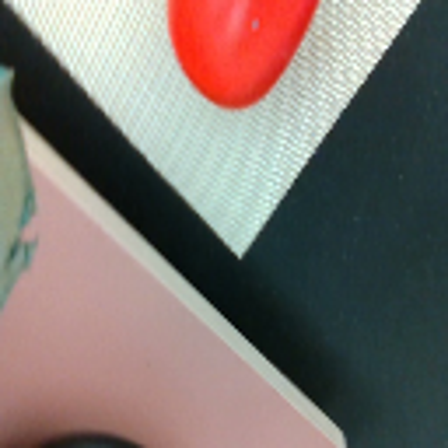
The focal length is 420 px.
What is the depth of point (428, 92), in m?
0.174
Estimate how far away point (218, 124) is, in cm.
18.1
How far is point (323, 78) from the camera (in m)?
0.173
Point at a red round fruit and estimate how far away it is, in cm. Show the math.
Location: (239, 43)
Opposite edges: (176, 54), (292, 54)
Size in the image = 292 - 176 = 116 px
Real size ≈ 3.8 cm
Depth = focal length × real size / size in the image = 420 × 3.8 / 116 = 13.8 cm
